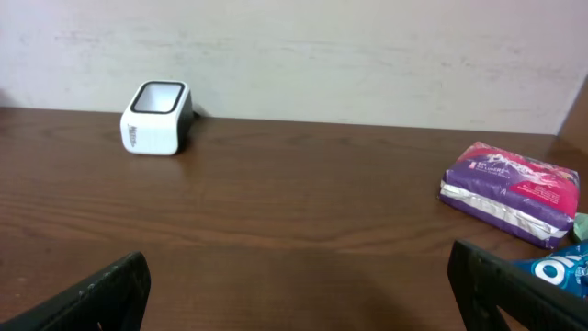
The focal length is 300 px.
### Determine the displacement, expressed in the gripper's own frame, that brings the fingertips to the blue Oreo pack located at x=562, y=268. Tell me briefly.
Move 0.25 m right, 0.13 m down and 0.14 m forward.

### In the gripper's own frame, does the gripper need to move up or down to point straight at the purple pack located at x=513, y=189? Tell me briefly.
The gripper should go down.

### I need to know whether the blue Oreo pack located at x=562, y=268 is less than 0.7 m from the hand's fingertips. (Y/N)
Y

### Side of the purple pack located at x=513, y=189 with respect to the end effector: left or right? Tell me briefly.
Right, judging by the image.

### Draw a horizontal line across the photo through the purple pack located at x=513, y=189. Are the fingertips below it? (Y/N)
Y.

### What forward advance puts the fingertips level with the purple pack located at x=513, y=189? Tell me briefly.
I'd say 0.23 m.

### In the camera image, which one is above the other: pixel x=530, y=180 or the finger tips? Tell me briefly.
In the camera image, pixel x=530, y=180 is above the finger tips.

